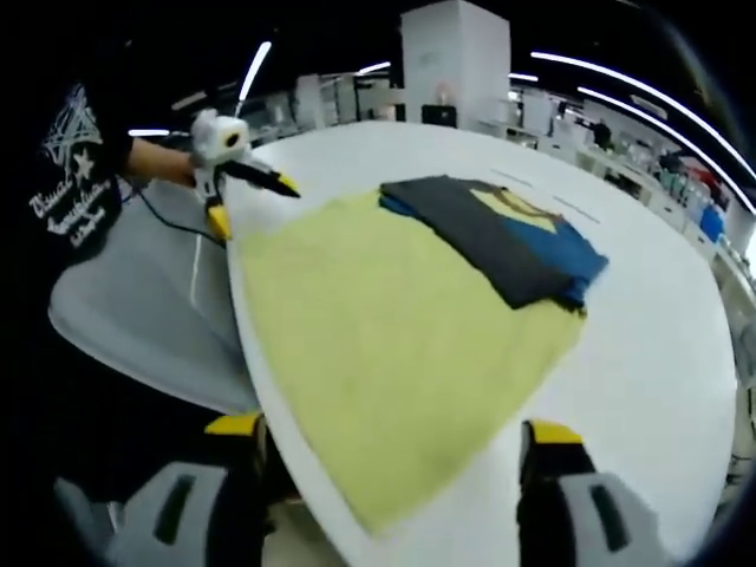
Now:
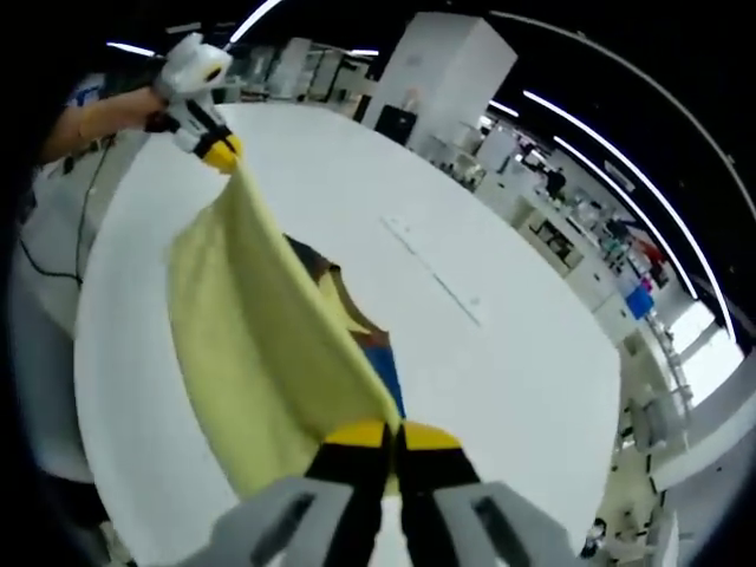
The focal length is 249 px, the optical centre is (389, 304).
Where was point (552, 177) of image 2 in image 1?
[596, 130]
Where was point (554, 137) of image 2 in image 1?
[578, 88]
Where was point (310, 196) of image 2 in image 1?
[430, 163]
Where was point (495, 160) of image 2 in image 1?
[541, 124]
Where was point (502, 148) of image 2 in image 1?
[541, 112]
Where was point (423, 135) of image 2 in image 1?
[468, 122]
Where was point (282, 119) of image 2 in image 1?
[350, 133]
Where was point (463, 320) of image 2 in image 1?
[588, 220]
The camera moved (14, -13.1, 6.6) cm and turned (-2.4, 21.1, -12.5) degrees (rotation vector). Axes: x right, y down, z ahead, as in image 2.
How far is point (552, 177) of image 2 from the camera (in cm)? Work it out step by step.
In image 1: (596, 130)
Lens distortion: too large to triangulate
Estimated depth: about 438.7 cm
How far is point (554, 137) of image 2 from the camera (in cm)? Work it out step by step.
In image 1: (578, 88)
Lens distortion: too large to triangulate
Estimated depth: about 402.1 cm
